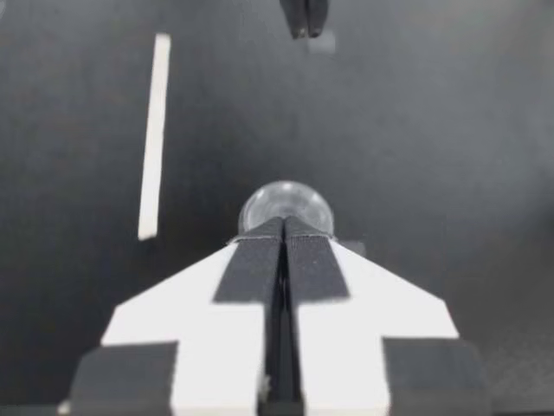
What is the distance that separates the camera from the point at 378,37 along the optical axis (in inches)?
15.09

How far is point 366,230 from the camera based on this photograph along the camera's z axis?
0.31m

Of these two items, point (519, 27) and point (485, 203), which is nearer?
point (485, 203)

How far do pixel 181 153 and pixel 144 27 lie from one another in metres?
0.10

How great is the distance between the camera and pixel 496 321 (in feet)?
0.96

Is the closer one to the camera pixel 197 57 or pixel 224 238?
pixel 224 238

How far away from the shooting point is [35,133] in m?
0.30

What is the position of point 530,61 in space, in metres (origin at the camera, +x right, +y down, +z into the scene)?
(0.169, -0.104, 0.396)

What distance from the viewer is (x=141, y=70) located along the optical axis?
33.5 cm

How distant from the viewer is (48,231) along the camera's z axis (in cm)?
27.6

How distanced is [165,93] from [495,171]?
0.21 meters

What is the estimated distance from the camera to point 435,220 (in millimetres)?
317

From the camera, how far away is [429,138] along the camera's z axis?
0.35 m

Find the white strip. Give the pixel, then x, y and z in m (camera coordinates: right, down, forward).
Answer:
(153,129), at (-0.081, -0.043, 0.317)

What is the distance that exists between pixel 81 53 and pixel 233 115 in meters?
0.10

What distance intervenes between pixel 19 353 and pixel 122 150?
11.7cm

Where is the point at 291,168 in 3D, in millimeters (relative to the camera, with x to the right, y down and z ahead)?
(-2, -21, 318)

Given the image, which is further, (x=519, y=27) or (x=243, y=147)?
(x=519, y=27)
